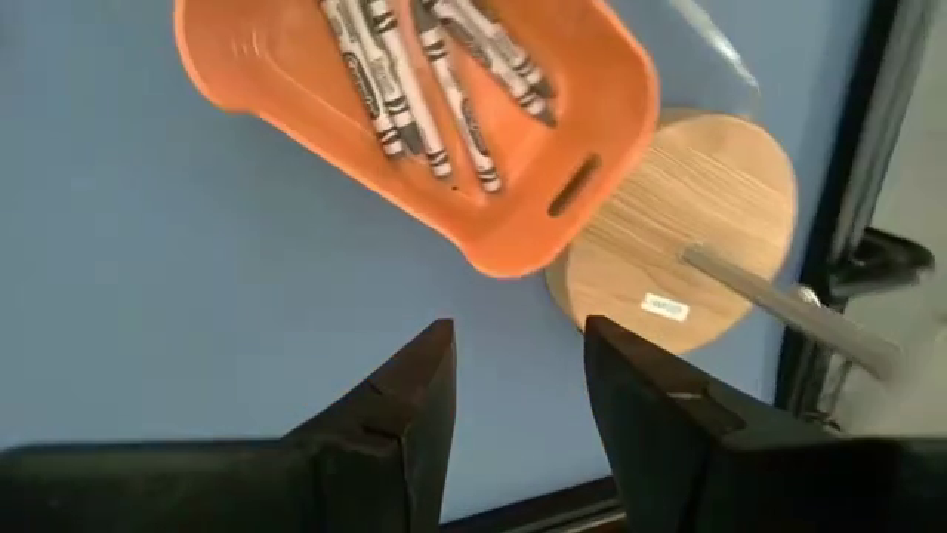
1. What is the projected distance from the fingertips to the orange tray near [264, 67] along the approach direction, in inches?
4.5
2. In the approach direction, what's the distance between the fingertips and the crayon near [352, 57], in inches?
4.6
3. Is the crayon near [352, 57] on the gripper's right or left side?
left
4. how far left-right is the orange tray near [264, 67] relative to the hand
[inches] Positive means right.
-3.8
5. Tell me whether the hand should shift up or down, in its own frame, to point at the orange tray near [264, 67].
up
